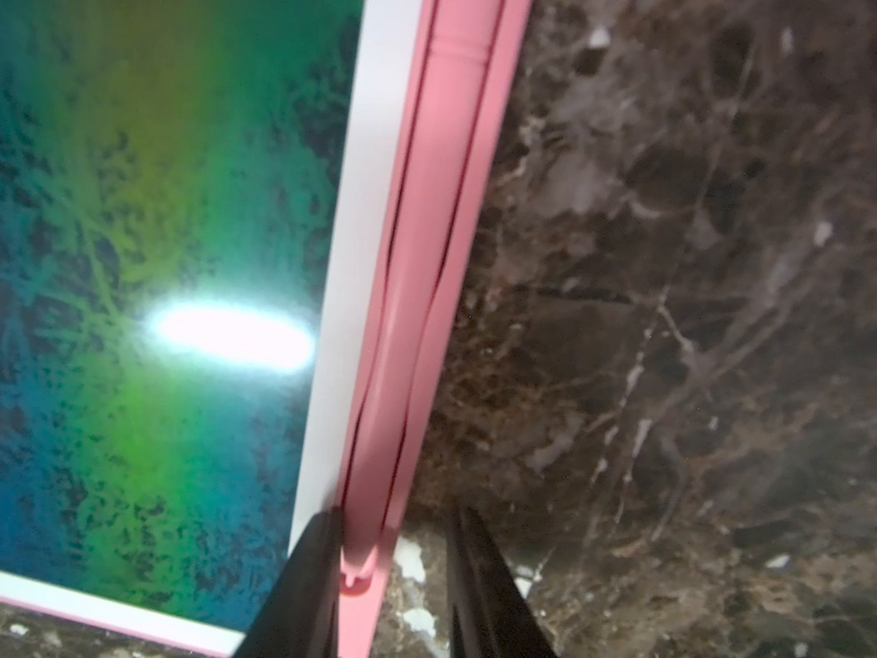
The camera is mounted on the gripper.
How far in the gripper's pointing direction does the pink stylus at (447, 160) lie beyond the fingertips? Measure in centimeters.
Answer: 1.0 cm.
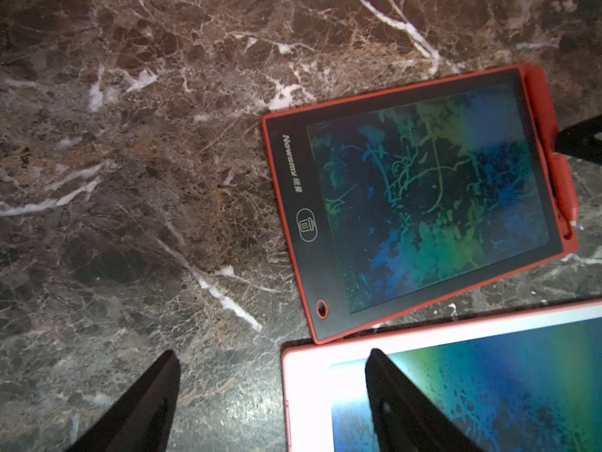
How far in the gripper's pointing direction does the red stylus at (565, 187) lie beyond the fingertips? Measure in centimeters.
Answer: 12.3 cm.
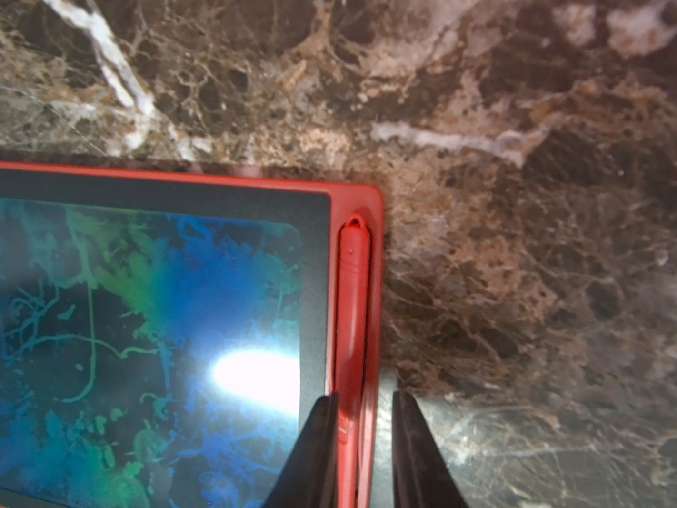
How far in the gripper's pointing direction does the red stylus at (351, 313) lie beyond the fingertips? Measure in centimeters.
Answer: 1.2 cm.
